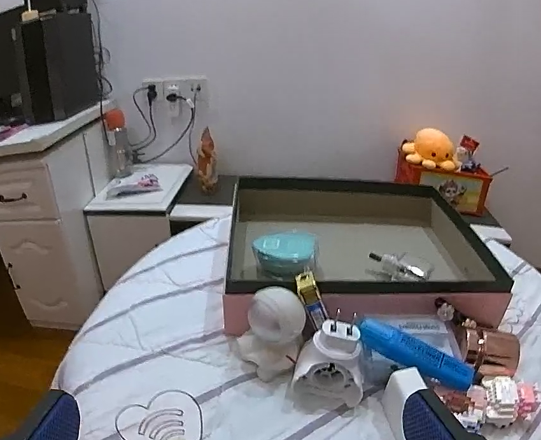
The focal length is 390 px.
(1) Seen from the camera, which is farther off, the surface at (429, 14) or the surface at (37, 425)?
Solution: The surface at (429, 14).
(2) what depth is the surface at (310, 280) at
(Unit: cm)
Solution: 30.3 cm.
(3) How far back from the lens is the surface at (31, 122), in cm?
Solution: 111.8 cm.
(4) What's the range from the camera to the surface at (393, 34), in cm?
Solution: 128.3 cm.
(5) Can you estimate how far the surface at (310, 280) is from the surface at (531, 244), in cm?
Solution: 179.8 cm.
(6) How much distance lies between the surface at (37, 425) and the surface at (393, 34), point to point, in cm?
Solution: 150.8 cm.
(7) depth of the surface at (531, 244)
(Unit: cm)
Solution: 160.4 cm.
